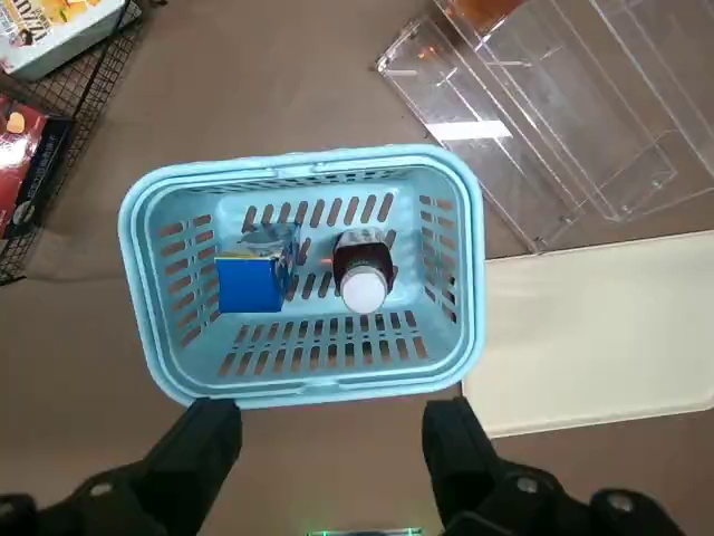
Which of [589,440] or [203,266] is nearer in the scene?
[203,266]

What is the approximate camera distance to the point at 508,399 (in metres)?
0.621

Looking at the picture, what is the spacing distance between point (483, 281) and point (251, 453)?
17.63 inches

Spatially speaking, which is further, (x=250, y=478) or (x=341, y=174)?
(x=250, y=478)

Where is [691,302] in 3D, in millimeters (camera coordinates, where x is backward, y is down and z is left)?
(-592, 41, -458)

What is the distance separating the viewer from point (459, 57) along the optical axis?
515mm

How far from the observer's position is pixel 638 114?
0.535m

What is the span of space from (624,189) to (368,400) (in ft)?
1.462

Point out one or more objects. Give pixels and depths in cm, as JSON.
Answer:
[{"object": "Oriental Leaf bottle", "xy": [364, 274], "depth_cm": 36.8}, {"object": "light-blue shopping basket", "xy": [300, 164], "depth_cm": 37.4}]

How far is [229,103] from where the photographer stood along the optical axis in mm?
523

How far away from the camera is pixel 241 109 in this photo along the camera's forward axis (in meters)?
0.526

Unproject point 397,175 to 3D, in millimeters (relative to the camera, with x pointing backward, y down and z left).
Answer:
(-514, -115, -44)

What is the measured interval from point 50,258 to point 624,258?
2.501 feet

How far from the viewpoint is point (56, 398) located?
23.95 inches

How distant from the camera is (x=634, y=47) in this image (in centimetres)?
51.8

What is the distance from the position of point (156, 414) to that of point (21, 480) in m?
0.234

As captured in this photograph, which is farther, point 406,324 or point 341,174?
point 406,324

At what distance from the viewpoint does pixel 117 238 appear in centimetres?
55.8
